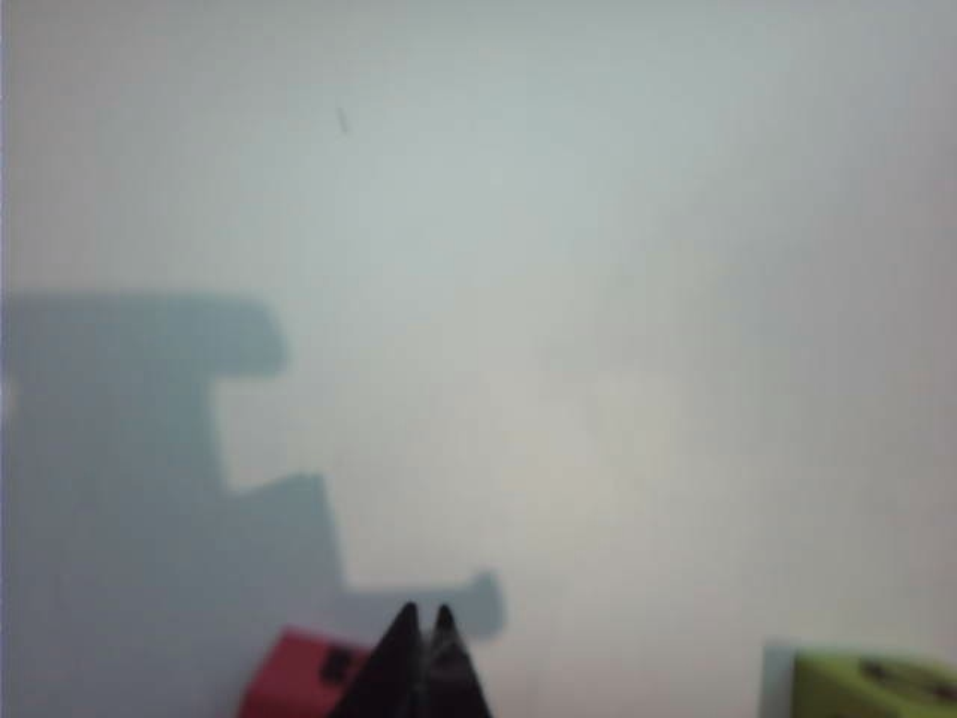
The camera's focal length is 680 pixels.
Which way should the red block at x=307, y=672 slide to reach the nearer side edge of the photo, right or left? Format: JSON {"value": "left"}
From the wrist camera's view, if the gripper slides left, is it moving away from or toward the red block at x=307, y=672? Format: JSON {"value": "toward"}
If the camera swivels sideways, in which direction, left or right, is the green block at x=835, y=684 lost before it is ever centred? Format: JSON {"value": "left"}
